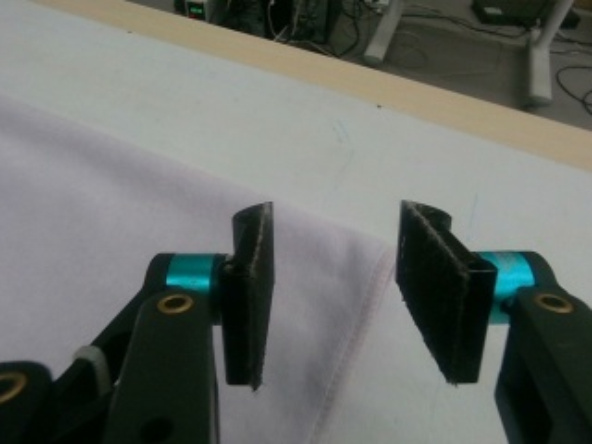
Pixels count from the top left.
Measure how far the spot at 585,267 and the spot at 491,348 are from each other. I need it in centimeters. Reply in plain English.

Taking depth into account, the spot at 585,267 and the spot at 491,348 are 7 cm apart.

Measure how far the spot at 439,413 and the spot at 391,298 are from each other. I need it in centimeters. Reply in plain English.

Taking depth into account, the spot at 439,413 and the spot at 391,298 are 5 cm apart.

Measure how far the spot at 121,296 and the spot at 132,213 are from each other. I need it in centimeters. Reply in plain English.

Taking depth into account, the spot at 121,296 and the spot at 132,213 are 4 cm apart.

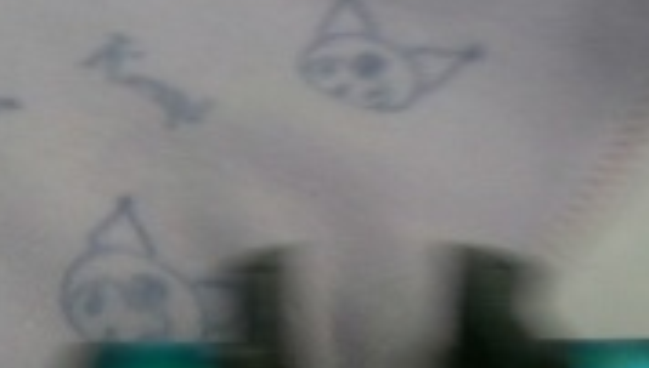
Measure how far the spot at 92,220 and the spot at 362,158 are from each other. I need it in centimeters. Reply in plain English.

Taking depth into account, the spot at 92,220 and the spot at 362,158 are 4 cm apart.

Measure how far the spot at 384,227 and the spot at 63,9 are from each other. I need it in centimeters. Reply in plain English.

Taking depth into account, the spot at 384,227 and the spot at 63,9 are 7 cm apart.

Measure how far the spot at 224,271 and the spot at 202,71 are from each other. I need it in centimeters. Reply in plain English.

Taking depth into account, the spot at 224,271 and the spot at 202,71 are 4 cm apart.

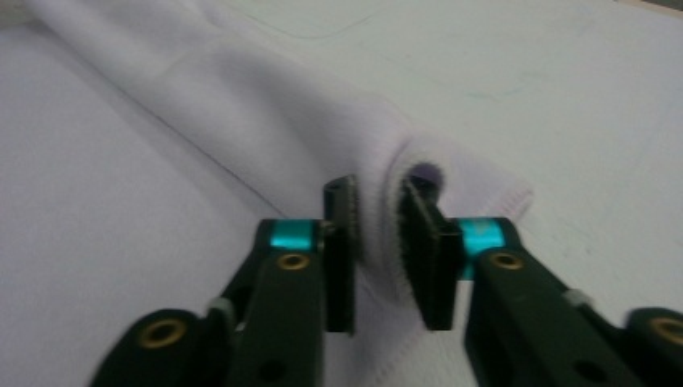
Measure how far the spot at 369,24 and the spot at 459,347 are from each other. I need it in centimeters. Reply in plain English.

Taking depth into account, the spot at 369,24 and the spot at 459,347 are 24 cm apart.

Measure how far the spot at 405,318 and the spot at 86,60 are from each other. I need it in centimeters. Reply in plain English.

Taking depth into account, the spot at 405,318 and the spot at 86,60 are 28 cm apart.

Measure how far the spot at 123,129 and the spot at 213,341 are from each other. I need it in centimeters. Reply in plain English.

Taking depth into account, the spot at 123,129 and the spot at 213,341 are 19 cm apart.

